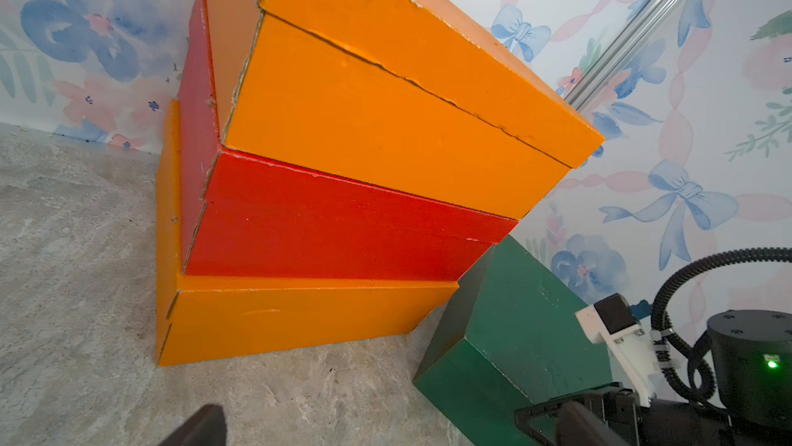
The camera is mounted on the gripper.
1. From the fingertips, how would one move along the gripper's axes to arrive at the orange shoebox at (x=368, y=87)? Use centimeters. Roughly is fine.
2 cm to the left, 6 cm up and 16 cm forward.
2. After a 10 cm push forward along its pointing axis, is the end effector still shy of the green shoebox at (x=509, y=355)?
Yes.
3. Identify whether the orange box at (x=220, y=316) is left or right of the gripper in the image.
Left.
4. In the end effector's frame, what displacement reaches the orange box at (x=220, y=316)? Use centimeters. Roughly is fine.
15 cm to the left, 12 cm down and 17 cm forward.
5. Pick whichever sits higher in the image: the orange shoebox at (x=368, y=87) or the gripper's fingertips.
The orange shoebox at (x=368, y=87).
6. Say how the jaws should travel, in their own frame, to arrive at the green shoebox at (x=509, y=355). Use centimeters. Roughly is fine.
15 cm to the right, 25 cm down and 26 cm forward.
